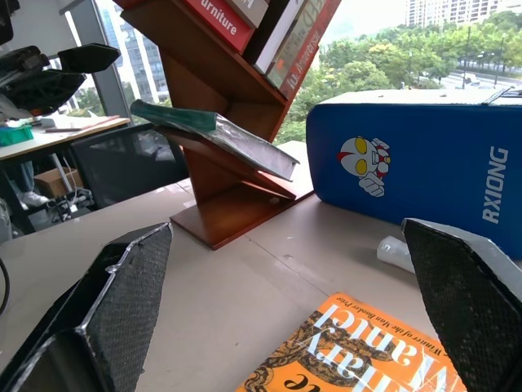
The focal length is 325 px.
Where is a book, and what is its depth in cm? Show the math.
Pixel: (236, 139)
Edge pixels: (212, 141), (223, 116)
Size in pixels = √((223 − 212)² + (141 − 116)²) = 27 px
Real size ≈ 3.2 cm
Distance from the camera = focal length × real size ÷ size in pixels = 325 × 3.2 ÷ 27 = 38.5 cm
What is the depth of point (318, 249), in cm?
42.1
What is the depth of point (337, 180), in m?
0.488
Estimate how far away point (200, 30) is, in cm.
41.1
